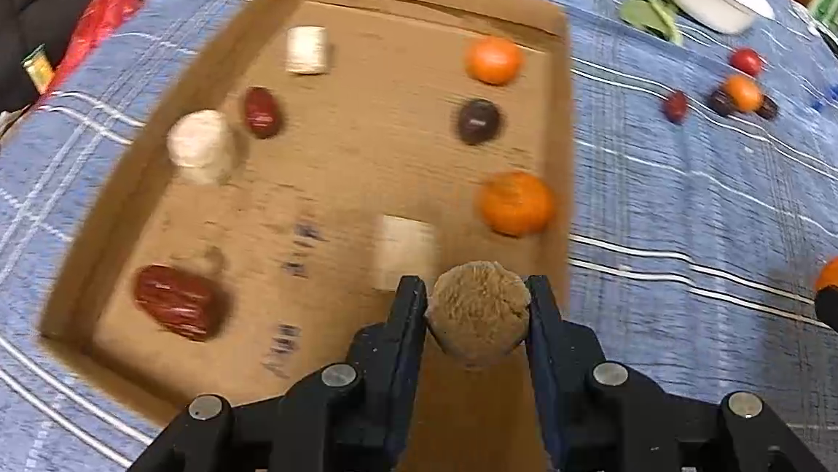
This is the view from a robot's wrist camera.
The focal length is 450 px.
Input: Hey, can you tell me if the small orange near x=495, y=60 is narrower than 7cm? Return a boolean.
Output: True
Input: To move the cardboard tray near x=369, y=142 onto the spot where the small orange near x=495, y=60 is, which way and how far in camera left/right, up/down and forward/back?
Output: Right: 7.0cm, then up: 5.3cm, then forward: 3.3cm
